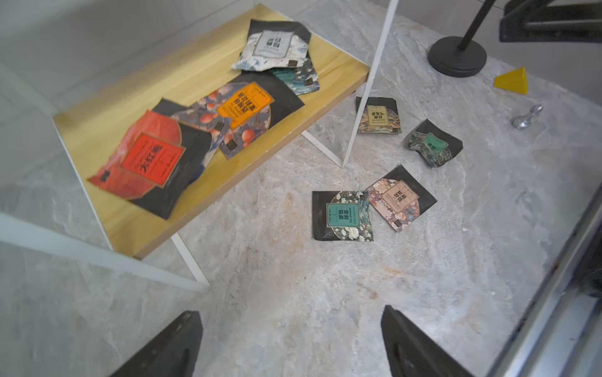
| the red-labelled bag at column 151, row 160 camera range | 6.9 inches. |
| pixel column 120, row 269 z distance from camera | 5.8 inches. |
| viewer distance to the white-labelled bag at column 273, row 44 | 8.9 inches. |
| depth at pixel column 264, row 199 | 13.5 inches. |
